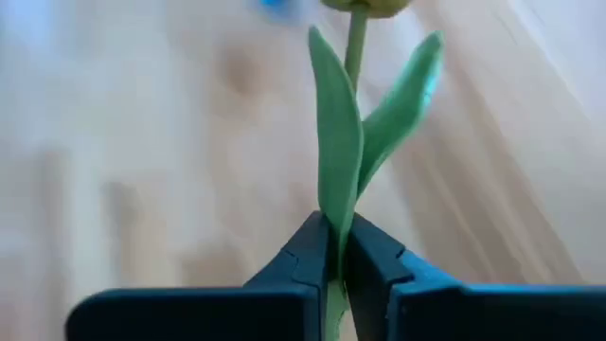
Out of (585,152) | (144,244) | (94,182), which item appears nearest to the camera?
(585,152)

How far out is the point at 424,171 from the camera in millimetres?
147

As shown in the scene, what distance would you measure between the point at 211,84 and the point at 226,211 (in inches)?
3.20

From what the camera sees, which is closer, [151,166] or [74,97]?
[151,166]

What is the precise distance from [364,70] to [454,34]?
0.047 metres

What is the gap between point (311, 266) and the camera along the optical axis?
0.221ft

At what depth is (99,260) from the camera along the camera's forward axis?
19.4cm

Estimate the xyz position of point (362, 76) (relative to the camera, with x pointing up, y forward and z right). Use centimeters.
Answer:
(5.1, 16.5, 2.7)

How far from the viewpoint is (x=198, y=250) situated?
0.572ft

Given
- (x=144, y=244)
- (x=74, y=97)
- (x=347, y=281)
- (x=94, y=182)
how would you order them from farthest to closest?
1. (x=74, y=97)
2. (x=94, y=182)
3. (x=144, y=244)
4. (x=347, y=281)

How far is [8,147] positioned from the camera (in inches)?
9.53

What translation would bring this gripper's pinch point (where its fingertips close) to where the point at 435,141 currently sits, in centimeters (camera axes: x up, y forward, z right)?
(3.3, 3.9, 4.9)

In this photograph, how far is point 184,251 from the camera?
0.581 feet

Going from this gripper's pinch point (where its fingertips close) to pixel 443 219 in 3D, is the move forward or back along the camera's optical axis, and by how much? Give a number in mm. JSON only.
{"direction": "forward", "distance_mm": 31}

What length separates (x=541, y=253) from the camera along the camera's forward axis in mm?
127

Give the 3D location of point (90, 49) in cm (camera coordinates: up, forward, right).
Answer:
(9.4, 23.5, -17.0)

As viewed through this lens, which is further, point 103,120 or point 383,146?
point 103,120

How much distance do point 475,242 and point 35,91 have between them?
1.077 ft

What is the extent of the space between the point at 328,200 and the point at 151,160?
0.483 ft

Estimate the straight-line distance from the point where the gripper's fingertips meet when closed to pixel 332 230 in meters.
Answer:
0.016

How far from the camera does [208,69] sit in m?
0.197

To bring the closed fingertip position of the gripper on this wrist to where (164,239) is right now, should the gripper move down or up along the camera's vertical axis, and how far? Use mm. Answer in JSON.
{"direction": "down", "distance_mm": 21}

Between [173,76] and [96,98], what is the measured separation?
0.225ft

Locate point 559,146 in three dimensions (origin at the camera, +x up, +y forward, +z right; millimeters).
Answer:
(11, 132, 107)

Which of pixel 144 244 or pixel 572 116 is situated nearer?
pixel 572 116

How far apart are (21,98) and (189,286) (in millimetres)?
223

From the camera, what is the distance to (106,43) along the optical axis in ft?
0.759
